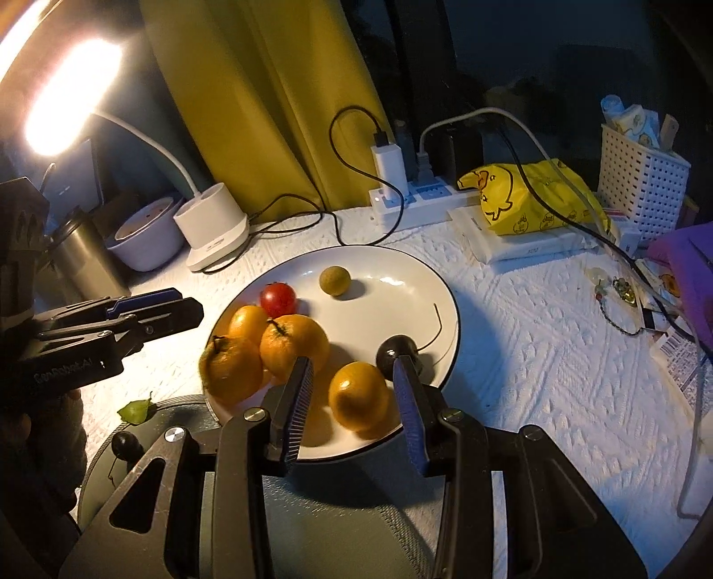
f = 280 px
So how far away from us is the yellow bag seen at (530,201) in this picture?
17.9 centimetres.

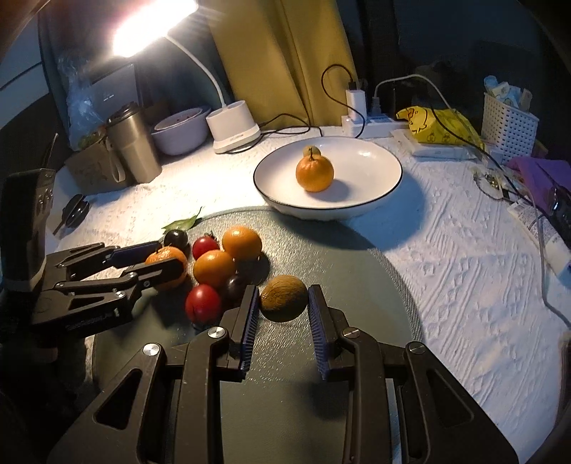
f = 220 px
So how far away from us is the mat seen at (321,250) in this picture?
19.4 centimetres.

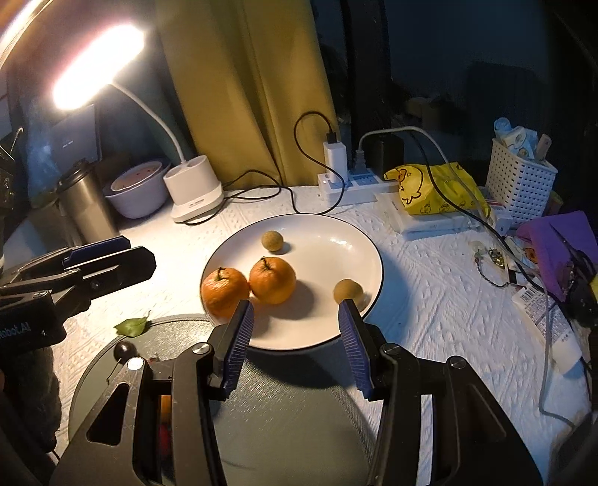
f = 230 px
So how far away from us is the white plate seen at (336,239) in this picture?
25.8 centimetres.

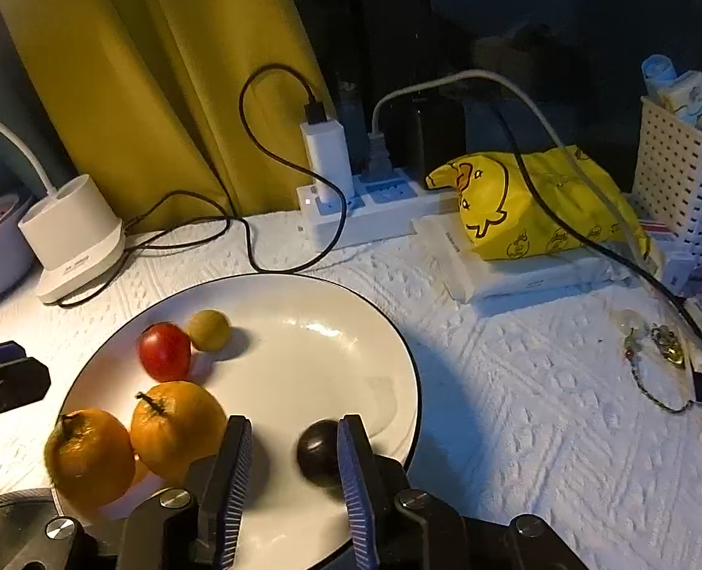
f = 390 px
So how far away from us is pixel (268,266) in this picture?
28.1 centimetres.

